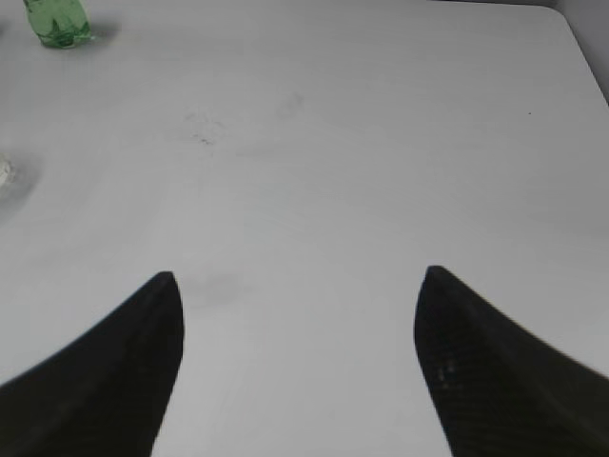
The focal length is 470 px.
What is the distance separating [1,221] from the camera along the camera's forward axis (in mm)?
398

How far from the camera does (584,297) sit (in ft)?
1.163

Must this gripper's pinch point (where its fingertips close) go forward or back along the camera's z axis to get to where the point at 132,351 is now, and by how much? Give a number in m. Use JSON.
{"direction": "back", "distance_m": 0.035}

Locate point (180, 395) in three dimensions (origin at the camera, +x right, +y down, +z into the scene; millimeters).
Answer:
(-84, 123, 313)

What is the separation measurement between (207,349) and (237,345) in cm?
2.1

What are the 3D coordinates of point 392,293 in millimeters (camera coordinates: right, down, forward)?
(66, 63, 356)

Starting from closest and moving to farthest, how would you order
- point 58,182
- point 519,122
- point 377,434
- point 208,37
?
point 377,434, point 58,182, point 519,122, point 208,37

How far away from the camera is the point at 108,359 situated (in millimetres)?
78

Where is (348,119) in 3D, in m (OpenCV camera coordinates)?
(0.043, -0.093, 0.473)

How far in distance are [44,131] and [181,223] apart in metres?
0.188

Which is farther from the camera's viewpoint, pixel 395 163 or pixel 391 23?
pixel 391 23

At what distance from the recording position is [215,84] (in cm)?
50.7

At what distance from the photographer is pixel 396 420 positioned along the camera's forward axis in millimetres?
303

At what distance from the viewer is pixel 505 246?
0.382 metres

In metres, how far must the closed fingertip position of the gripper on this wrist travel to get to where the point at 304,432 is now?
0.212

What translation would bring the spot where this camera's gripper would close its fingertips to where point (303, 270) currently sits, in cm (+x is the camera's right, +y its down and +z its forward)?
(-0.2, 2.2, 24.7)

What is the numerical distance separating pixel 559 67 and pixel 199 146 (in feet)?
1.317

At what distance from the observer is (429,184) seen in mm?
421

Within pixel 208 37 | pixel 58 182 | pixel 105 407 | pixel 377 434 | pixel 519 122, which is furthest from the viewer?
pixel 208 37

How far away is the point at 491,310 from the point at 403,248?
28.6 centimetres

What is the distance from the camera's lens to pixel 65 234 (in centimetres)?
39.0

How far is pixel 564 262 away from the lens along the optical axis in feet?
1.223

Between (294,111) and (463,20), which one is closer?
(294,111)

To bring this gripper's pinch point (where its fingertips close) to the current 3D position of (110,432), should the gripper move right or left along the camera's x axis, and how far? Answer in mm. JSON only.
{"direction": "left", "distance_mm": 30}

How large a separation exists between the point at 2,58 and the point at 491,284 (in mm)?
568

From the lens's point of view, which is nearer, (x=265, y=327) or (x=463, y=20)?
(x=265, y=327)

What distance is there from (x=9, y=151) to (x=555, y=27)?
0.618m
